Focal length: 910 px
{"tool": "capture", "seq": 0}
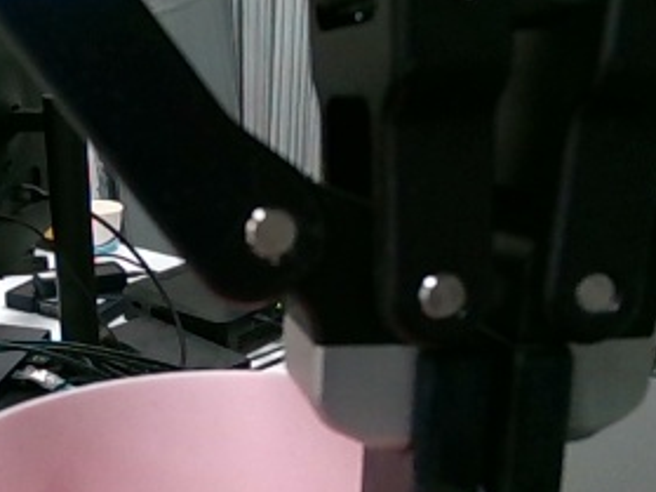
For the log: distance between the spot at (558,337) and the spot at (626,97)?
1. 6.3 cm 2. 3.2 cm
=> 2.
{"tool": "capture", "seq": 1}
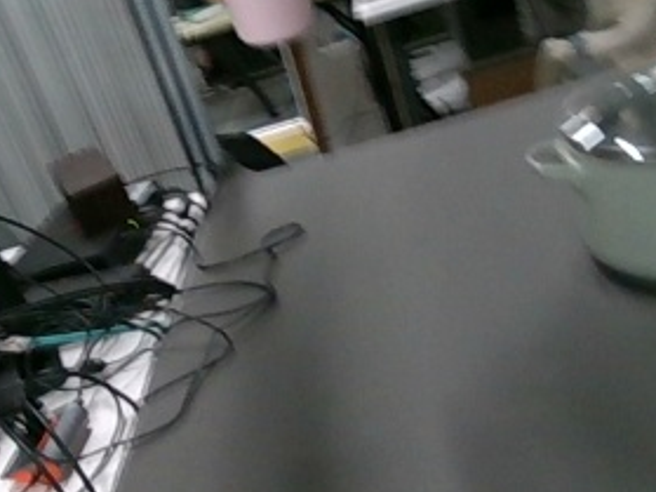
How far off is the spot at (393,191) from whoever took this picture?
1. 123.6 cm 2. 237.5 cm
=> 1.
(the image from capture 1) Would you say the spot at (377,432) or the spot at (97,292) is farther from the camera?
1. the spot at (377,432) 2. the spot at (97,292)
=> 2.
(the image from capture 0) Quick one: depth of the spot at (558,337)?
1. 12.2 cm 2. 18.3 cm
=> 1.
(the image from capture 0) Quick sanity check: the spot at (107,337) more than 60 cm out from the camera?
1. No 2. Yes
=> 2.
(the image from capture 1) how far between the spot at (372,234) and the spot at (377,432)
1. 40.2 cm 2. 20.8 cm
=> 1.
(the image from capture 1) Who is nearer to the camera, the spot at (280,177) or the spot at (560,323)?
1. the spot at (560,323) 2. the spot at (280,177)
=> 1.
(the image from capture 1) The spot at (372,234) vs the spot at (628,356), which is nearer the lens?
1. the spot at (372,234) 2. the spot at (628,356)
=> 2.
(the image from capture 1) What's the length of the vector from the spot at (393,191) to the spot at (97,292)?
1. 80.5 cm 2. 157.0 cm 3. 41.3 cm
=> 3.
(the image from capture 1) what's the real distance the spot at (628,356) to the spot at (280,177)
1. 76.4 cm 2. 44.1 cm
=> 1.
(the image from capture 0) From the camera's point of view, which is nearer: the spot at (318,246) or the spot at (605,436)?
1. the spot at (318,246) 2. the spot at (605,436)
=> 1.
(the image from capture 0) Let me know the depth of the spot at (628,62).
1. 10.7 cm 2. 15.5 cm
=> 1.
